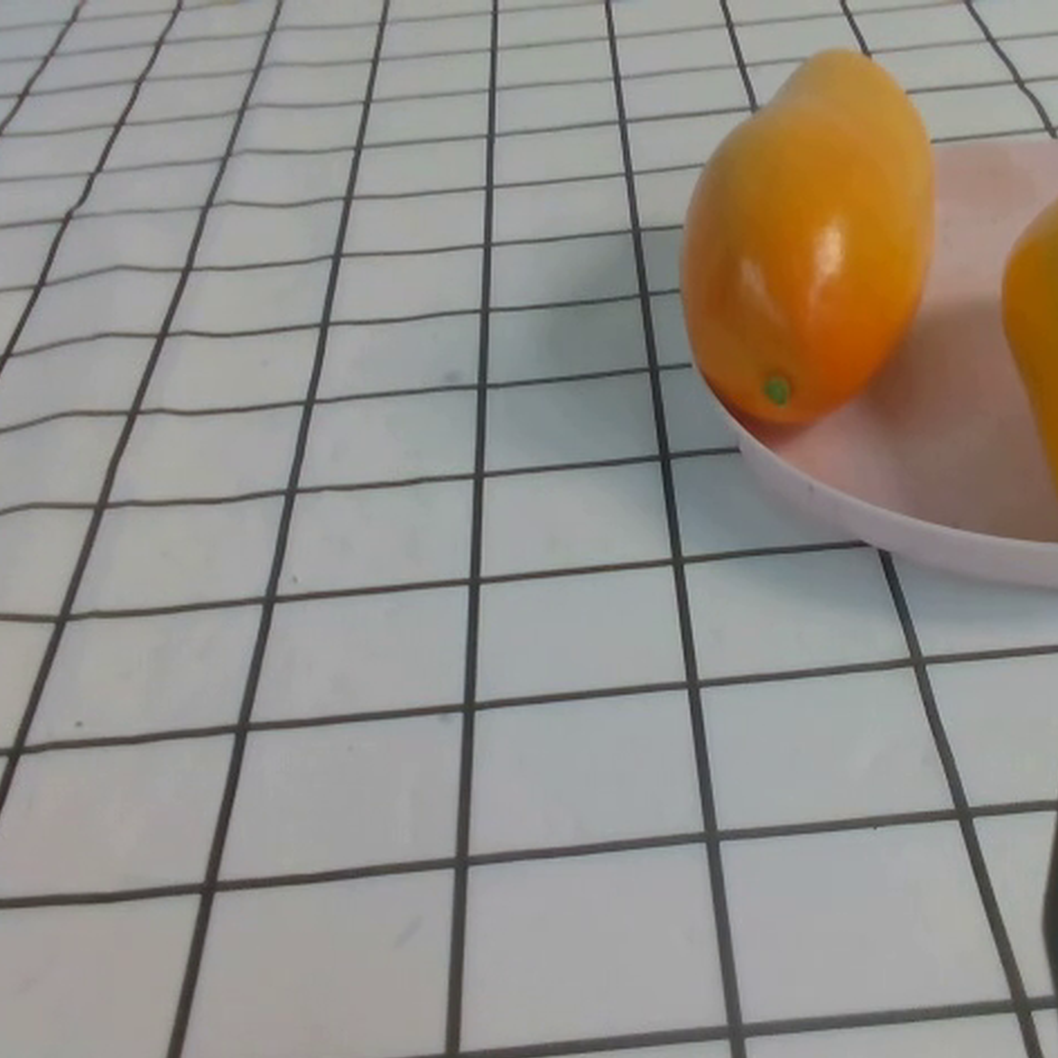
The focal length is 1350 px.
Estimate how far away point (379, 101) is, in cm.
52.7
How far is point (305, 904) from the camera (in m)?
0.257
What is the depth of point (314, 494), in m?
0.348
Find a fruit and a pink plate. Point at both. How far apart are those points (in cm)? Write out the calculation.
Fruit: at (810, 214), depth ≈ 30.8 cm
Pink plate: at (929, 469), depth ≈ 33.3 cm
Offset across the image ≈ 6.5 cm
Depth offset = 33.3 - 30.8 = 2.5 cm
Straight-line distance = √(offset across the image² + depth offset²) = √(6.5² + 2.5²) = 7.0 cm
